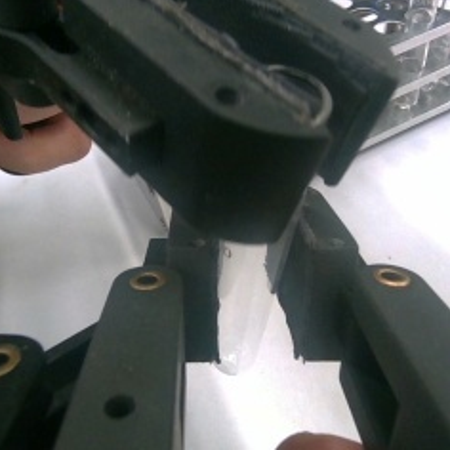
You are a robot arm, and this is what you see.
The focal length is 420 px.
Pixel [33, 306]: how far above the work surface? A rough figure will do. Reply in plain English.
Relative to the work surface, the height of pixel [33, 306] is 0 mm.
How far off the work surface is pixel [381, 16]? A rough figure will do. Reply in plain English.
Relative to the work surface, the height of pixel [381, 16] is 73 mm.
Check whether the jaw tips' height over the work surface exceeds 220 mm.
nope
